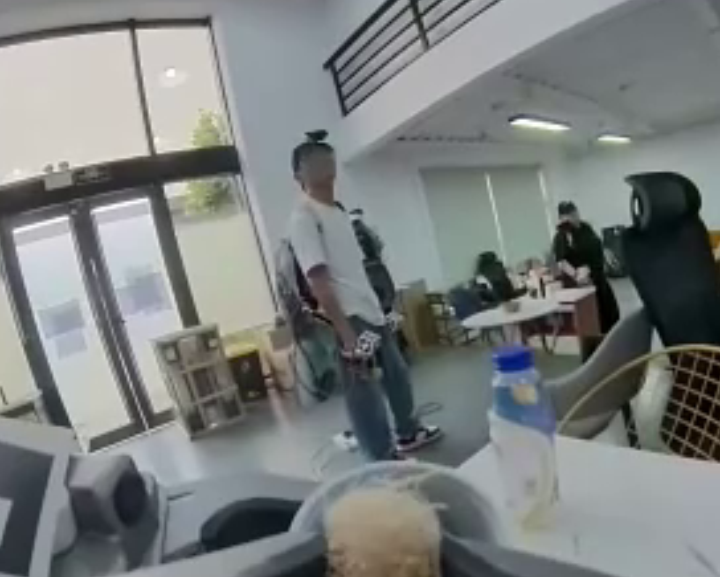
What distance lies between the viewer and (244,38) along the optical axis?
4.279 m

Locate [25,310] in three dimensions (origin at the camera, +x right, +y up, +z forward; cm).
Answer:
(-316.9, -12.7, 320.7)

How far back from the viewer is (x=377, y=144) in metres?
4.339

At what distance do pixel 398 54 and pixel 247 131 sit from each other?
69.73 inches

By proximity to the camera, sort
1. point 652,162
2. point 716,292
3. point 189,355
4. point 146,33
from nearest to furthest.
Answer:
point 716,292 → point 189,355 → point 146,33 → point 652,162

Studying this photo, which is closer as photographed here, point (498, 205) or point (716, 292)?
point (716, 292)

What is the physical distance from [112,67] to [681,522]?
5.379m

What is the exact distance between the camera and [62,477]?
0.361 feet

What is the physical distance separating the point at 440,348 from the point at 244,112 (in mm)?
3399

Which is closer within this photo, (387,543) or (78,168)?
(387,543)

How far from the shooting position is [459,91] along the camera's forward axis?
3.257 m

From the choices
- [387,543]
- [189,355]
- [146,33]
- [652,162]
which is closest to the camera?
[387,543]

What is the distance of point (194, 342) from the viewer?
3.231m

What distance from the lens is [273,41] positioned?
443.3 cm

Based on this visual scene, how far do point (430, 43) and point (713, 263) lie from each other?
332.6cm

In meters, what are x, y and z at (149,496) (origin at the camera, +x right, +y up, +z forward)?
(-0.083, -0.078, 0.133)

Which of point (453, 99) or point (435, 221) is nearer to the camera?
point (453, 99)

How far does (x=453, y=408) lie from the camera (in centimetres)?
260.5

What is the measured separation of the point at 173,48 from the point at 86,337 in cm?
332.7

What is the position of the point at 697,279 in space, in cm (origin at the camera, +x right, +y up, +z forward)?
(96.6, 5.3, 93.2)

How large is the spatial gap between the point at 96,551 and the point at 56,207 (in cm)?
451.8

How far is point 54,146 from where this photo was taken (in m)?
3.486

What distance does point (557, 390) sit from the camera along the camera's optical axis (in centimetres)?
96.6
